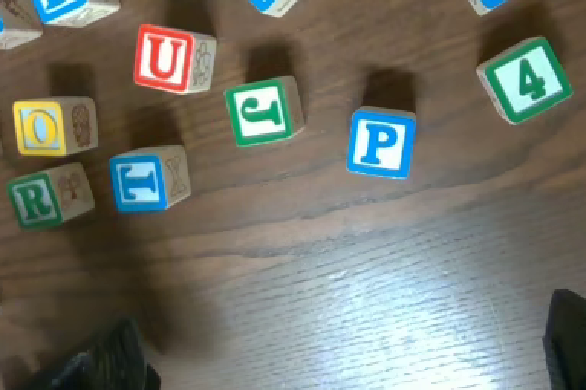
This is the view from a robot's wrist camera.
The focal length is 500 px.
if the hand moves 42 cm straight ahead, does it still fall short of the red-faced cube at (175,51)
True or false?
False
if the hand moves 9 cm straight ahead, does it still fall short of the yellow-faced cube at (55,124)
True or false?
True
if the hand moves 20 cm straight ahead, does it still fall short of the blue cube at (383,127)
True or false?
False
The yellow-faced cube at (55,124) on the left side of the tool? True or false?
True
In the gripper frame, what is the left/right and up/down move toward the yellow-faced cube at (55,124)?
Left: 14.9 cm, then down: 2.1 cm
